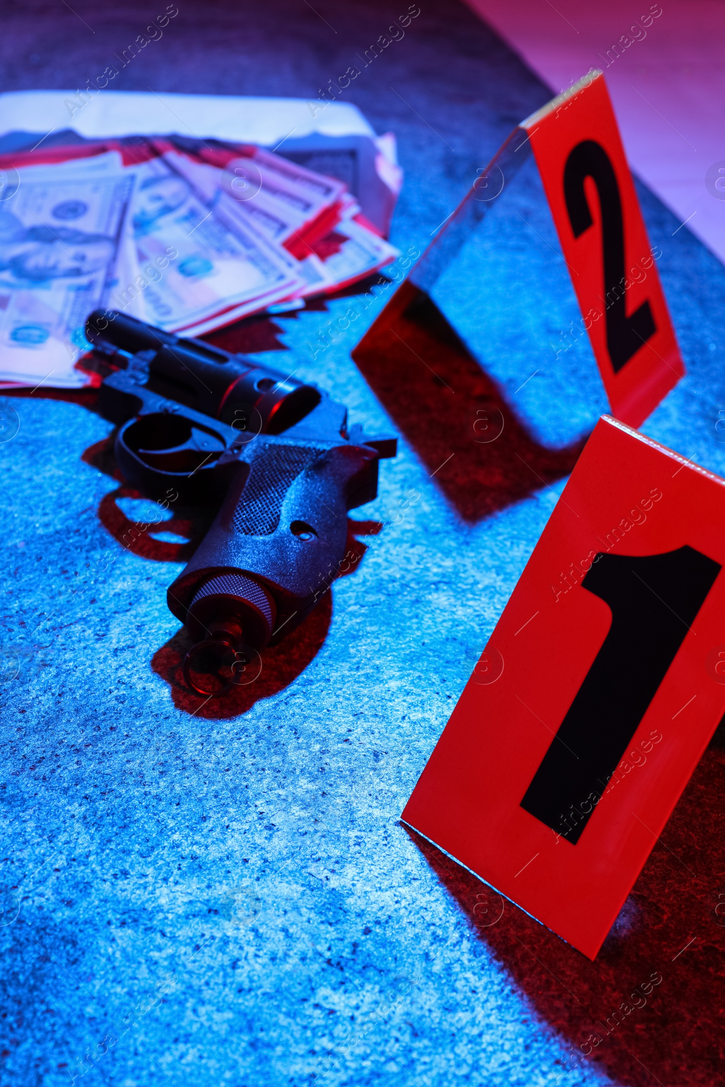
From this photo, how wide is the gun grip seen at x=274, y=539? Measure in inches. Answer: 1.6 in
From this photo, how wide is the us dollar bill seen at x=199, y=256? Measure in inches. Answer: 2.3 in
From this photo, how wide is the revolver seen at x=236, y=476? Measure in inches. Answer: 4.2 in
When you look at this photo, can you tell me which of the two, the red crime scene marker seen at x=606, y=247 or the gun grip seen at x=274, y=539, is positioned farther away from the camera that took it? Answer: the red crime scene marker
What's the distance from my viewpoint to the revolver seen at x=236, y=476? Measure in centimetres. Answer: 36.4 cm
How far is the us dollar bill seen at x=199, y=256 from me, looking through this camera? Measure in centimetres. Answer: 51.0 cm
